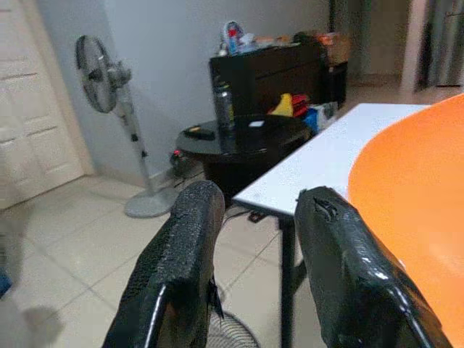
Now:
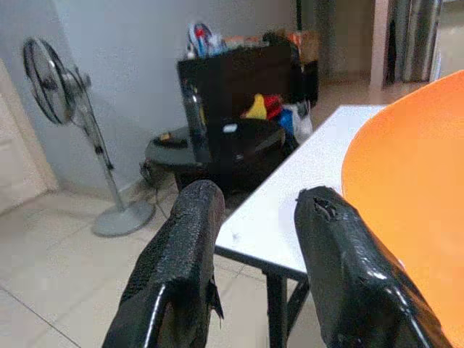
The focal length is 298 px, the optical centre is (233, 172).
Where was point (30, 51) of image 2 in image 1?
[81, 45]
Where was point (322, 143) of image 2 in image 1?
[338, 135]
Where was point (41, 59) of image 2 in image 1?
[91, 53]
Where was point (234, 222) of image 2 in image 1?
[254, 192]
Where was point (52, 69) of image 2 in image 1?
[99, 63]
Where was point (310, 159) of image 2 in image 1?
[325, 148]
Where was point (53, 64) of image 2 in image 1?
[100, 58]
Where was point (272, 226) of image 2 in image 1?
[285, 197]
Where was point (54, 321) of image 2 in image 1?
[90, 286]
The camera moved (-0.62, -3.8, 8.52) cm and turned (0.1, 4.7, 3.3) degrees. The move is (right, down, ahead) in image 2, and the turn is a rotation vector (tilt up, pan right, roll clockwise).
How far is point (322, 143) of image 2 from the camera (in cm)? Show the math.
Match in image 1: (338, 135)
Lens distortion: small
With the camera's turn undone = (338, 135) rotated by (-0.1, -4.7, -3.3) degrees = (309, 131)
Disparity in x = 309 - 322 = -13 px
Pixels from centre = 309 - 233 = 76 px
Depth = (focal length × move right - pixels from centre × move ahead) / disparity = (298 × (-0.62) - 76 × 8.52) / (-13) = (-184.76 - 647.52) / (-13) = -832.28 / (-13) = 64.0 cm
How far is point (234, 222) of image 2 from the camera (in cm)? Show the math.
Match in image 1: (254, 192)
Lens distortion: small
With the camera's turn undone = (254, 192) rotated by (-0.1, -4.7, -3.3) degrees = (231, 192)
Disparity in y = 192 - 222 = -30 px
Pixels from centre = 192 - 172 = 20 px
Depth = (focal length × move down - pixels from centre × move ahead) / disparity = (298 × (-3.8) - 20 × 8.52) / (-30) = (-1132.4 - 170.4) / (-30) = -1302.8 / (-30) = 43.4 cm
